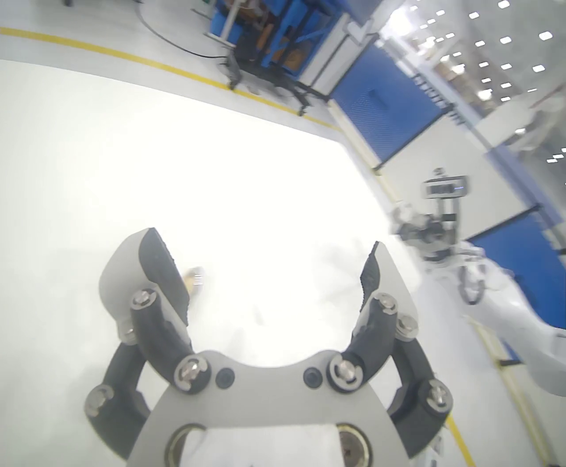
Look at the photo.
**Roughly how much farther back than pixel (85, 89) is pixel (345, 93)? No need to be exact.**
About 10 feet.

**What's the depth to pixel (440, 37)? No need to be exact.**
About 11 feet.

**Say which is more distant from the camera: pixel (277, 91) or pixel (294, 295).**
Pixel (277, 91).

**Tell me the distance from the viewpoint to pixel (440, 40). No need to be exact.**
About 12 feet.

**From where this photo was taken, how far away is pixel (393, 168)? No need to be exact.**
About 9 feet.

